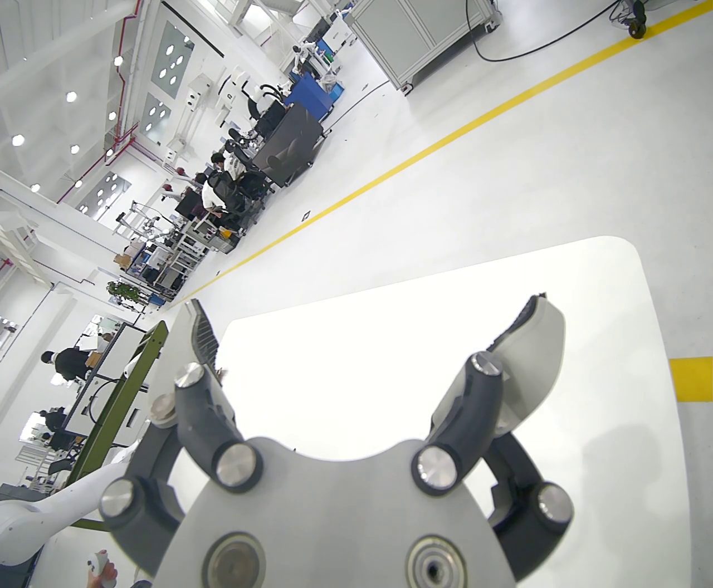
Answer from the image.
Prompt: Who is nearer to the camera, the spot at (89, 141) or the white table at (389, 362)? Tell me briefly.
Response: The white table at (389, 362) is the nearer one.

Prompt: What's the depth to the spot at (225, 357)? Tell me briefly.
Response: Looks like 0.80 m.

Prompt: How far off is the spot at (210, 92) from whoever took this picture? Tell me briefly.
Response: That's 5.63 m.

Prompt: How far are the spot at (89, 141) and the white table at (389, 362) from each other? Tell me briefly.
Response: It comes to 8.47 m.

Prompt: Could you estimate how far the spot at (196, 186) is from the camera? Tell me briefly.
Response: About 3.66 m.

